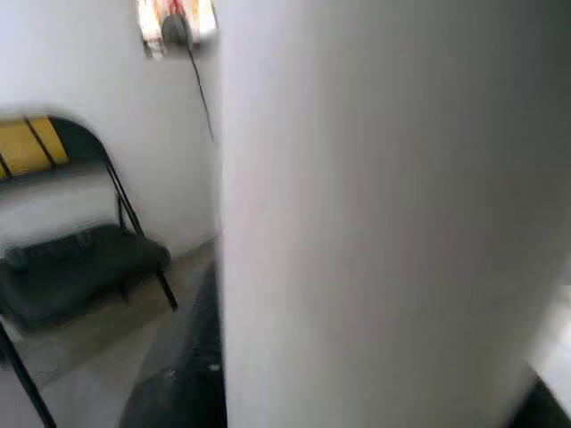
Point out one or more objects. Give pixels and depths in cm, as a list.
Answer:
- leg (383, 214): 5.6 cm

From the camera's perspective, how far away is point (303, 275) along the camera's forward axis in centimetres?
6.0

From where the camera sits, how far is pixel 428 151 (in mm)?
52

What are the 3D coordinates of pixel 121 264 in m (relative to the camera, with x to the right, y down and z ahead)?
(-0.403, 0.129, 0.868)

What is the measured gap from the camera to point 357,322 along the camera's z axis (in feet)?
0.202

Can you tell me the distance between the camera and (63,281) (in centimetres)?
81.3

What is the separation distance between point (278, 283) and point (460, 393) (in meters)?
0.039

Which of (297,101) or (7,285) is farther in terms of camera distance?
(7,285)

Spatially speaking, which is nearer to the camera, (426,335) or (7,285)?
(426,335)

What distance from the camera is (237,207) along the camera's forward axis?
0.060 m

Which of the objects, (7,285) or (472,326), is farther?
(7,285)

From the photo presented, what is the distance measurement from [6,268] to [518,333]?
1.042 m

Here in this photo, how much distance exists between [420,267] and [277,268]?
0.076ft

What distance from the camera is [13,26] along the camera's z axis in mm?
827

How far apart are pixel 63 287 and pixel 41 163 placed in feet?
1.071

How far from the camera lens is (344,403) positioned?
67 mm

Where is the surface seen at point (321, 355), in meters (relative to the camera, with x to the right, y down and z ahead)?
(0.006, 0.026, 0.065)

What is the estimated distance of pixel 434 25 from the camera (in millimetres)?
49
